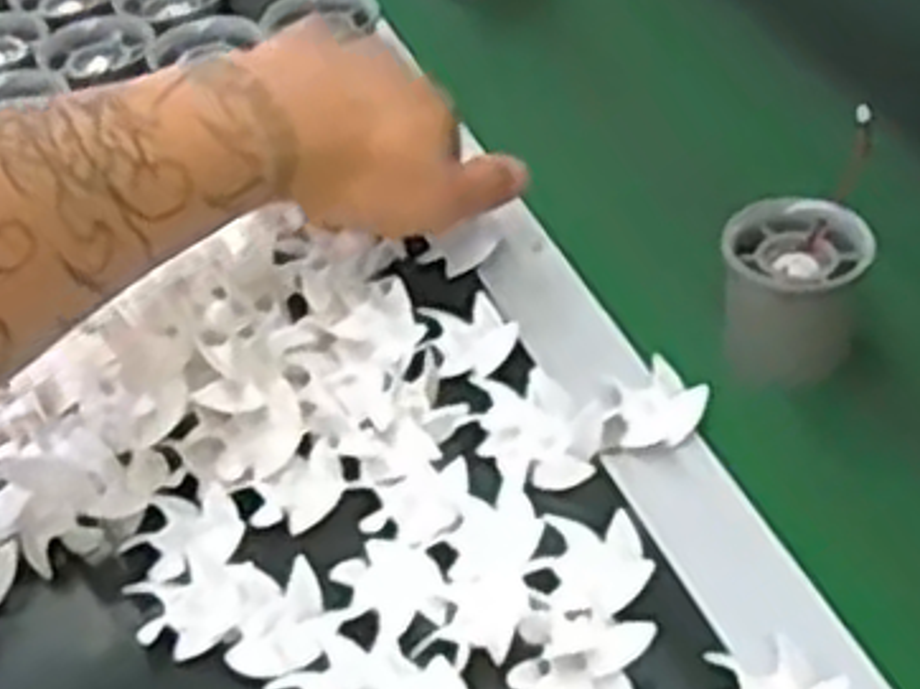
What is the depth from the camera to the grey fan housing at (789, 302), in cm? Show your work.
Edges: (797, 196), (797, 385)
Real size across the view ≈ 7.6 cm
Apparent size = 385 − 196 = 189 px
Focal length ≈ 1510 px
Distance from the camera = focal length × real size / apparent size = 1510 × 7.6 / 189 = 60.7 cm
